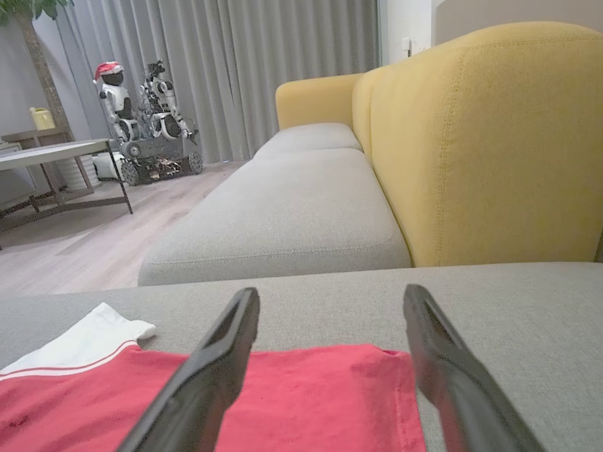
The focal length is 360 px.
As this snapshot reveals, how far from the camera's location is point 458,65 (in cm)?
55.1

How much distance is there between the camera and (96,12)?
365.8 cm

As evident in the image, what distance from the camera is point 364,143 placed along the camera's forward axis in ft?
5.844

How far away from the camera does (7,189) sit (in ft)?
8.167

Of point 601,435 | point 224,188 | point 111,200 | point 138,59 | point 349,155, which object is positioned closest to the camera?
point 601,435

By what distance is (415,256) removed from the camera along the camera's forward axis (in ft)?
2.344

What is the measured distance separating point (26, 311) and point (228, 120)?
3566mm

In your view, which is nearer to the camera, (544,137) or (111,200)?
(544,137)

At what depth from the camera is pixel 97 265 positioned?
65.30 inches

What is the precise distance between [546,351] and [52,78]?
12.893 ft

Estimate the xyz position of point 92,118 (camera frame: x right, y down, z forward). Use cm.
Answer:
(-215.3, -109.7, 397.0)

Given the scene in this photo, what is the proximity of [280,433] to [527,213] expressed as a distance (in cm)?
53.0

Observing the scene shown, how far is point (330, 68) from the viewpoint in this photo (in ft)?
11.910

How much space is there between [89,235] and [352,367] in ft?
7.214

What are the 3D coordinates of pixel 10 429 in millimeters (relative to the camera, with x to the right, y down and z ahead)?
(-242, 169, 287)

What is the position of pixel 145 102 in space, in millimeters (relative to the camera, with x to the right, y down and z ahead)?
(-1411, -1111, 3498)

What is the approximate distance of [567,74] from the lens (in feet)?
1.655

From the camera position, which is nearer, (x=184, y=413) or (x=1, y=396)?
(x=184, y=413)

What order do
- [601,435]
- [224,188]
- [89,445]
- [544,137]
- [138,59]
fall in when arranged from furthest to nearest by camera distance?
[138,59] > [224,188] > [544,137] > [89,445] > [601,435]

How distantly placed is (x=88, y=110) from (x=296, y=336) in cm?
439.1

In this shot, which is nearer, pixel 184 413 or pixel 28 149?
pixel 184 413

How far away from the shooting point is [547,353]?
0.970ft

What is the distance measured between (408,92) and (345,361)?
65.5cm
